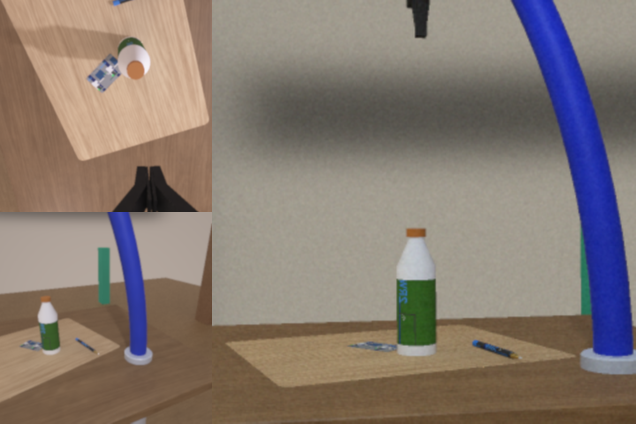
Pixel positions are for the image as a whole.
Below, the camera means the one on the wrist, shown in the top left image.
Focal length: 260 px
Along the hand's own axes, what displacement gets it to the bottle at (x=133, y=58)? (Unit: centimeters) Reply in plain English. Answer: 0.4 cm to the left, 1.0 cm up and 32.5 cm forward, gripper frame.
